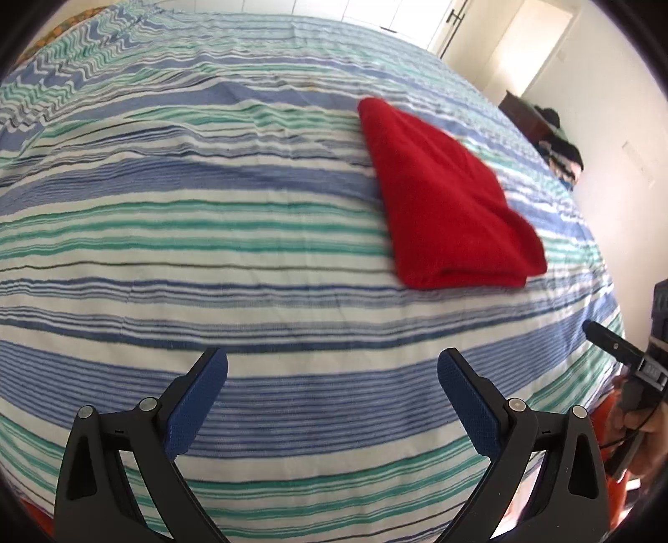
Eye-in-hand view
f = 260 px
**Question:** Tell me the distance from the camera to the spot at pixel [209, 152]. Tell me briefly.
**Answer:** Looks like 22.5 cm.

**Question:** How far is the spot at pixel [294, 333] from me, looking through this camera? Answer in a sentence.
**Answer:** I'd estimate 16.7 cm.

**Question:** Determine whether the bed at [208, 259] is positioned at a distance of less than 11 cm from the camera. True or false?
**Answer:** false

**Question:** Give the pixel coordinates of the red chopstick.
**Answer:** I can't spot any red chopstick.

